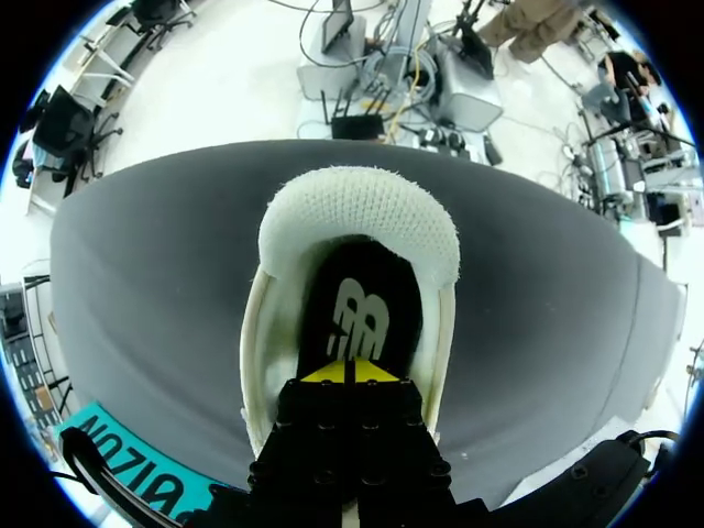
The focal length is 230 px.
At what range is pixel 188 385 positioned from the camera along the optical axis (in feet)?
0.521

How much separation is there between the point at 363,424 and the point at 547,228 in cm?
21.3

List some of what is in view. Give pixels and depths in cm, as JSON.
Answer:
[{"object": "shoe", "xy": [358, 215], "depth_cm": 6.5}, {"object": "black insole", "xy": [362, 314], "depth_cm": 11.3}]

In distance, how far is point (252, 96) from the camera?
87.0 centimetres

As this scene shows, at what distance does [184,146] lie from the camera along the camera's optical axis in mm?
884

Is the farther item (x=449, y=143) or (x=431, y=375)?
(x=449, y=143)

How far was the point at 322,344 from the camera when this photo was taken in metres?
0.113

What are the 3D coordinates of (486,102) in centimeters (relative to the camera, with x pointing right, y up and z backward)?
(47.7, 59.6, -56.5)

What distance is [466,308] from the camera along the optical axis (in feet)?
0.510

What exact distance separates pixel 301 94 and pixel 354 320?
1169 mm

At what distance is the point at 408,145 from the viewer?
0.766 meters

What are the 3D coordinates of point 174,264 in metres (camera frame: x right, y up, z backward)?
(-0.150, 0.004, -0.153)

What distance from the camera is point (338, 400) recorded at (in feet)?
0.236

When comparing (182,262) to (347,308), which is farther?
(182,262)

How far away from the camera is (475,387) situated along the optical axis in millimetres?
159

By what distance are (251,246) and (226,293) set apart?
0.040 m

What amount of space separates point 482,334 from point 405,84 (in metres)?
0.954

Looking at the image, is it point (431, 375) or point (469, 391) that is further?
point (469, 391)
